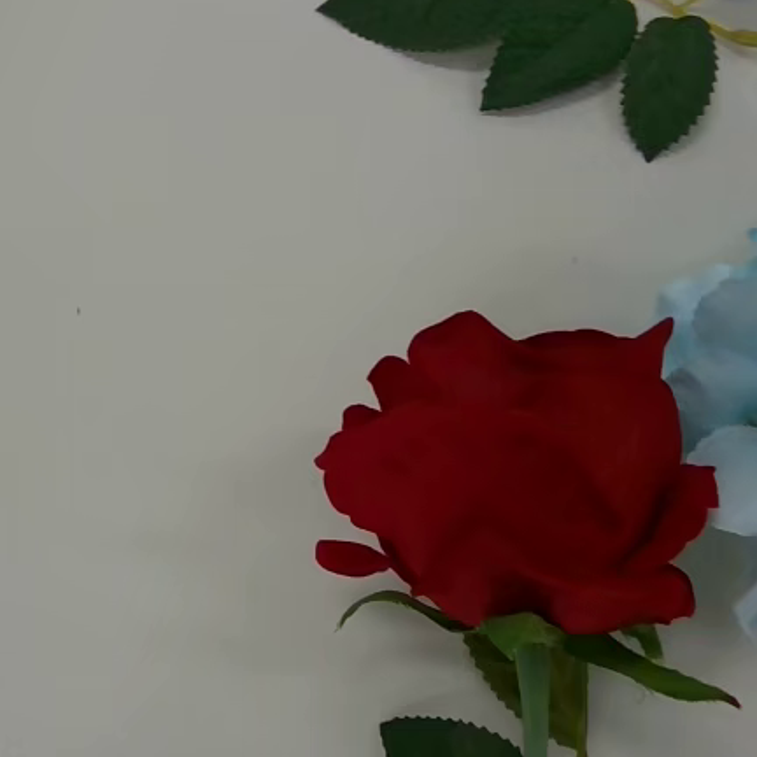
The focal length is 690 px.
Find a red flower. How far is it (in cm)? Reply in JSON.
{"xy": [570, 481], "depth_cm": 12.5}
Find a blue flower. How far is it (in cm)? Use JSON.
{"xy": [754, 375], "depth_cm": 15.0}
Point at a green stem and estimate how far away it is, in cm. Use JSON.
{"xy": [533, 668], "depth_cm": 15.5}
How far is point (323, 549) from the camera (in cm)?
16.9
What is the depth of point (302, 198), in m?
0.216
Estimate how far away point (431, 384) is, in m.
0.136
